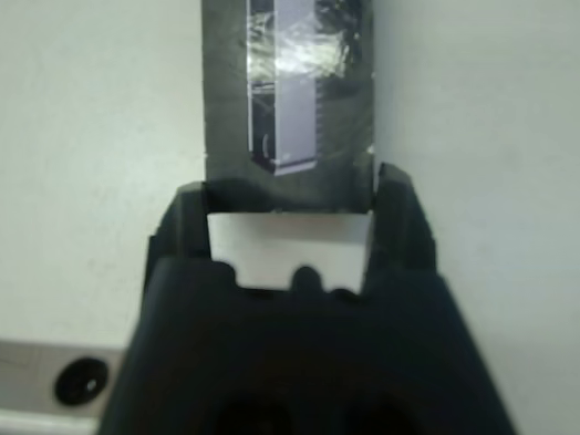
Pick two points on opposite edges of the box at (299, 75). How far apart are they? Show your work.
Real span ≈ 5.7 cm
Edges: (204, 75), (372, 75)
Span in pixels = 372 - 204 = 168 px
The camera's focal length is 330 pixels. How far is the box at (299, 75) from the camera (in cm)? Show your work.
Depth = focal length × real span / span in pixels = 330 × 5.7 / 168 = 11.2 cm
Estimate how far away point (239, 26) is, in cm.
11.2
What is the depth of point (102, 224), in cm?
16.5
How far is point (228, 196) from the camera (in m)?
0.112
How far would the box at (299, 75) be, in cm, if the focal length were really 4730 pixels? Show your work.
Depth = focal length × real span / span in pixels = 4730 × 5.7 / 168 = 160.5 cm
